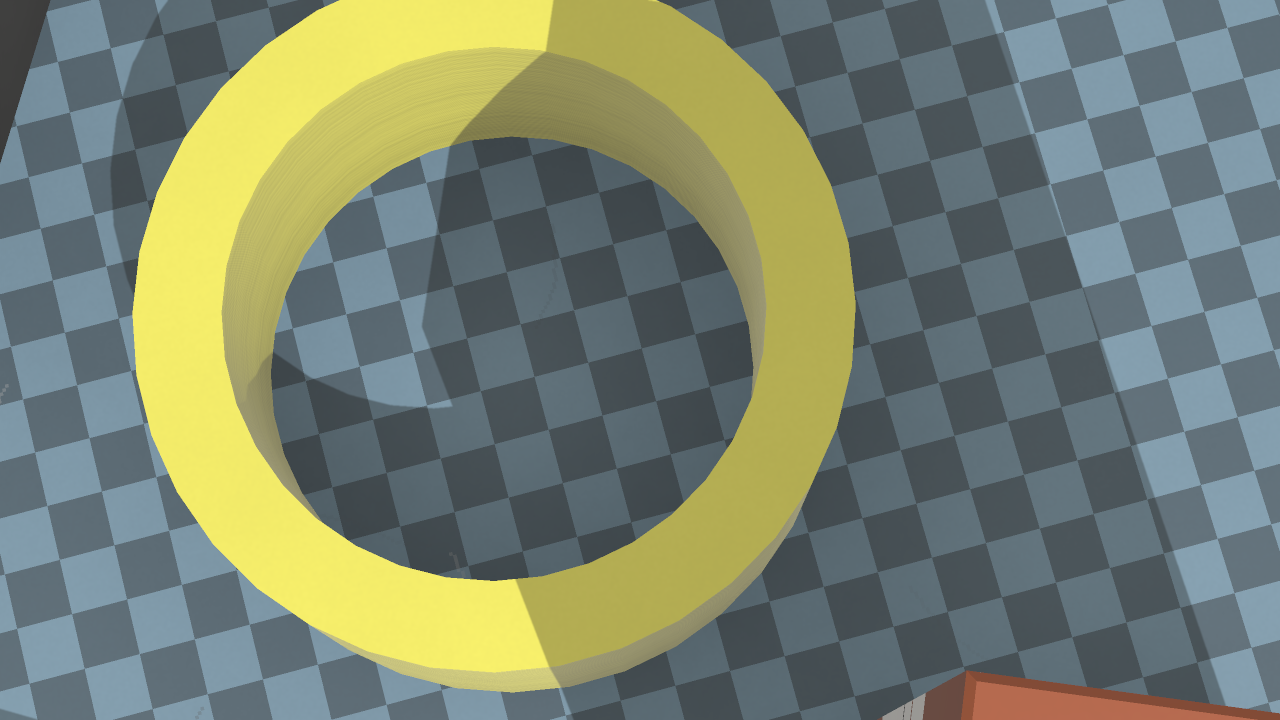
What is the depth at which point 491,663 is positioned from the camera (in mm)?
356

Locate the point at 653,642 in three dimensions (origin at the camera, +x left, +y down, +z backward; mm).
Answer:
(-2, 40, -374)

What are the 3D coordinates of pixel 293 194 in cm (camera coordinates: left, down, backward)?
(5.1, -2.5, -38.8)

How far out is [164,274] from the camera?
366 millimetres

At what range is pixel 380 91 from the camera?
0.379 metres

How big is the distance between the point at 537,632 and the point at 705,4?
118 mm

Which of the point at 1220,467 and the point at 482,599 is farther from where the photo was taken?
the point at 1220,467

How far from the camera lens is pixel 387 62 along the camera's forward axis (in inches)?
14.62

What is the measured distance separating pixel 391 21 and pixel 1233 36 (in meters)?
0.140

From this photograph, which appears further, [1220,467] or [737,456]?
[1220,467]

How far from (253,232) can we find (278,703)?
76 millimetres

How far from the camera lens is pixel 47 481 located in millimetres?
409

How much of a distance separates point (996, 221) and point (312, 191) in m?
0.108

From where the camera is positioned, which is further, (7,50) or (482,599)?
(7,50)

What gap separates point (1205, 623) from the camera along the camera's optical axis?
404 mm

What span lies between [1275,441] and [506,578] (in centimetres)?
12.2

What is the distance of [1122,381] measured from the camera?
16.19 inches

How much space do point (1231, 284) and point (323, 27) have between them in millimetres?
149

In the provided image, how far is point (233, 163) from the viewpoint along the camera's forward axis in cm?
36.9

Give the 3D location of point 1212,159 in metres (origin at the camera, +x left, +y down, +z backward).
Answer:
(-0.091, -0.032, -0.418)

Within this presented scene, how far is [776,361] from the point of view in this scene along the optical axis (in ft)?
1.192
